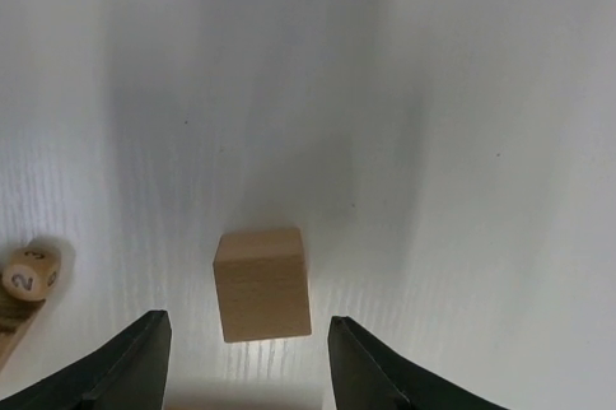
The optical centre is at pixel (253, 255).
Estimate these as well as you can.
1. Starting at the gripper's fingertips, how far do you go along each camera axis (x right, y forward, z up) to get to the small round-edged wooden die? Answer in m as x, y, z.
-0.077, 0.030, 0.015
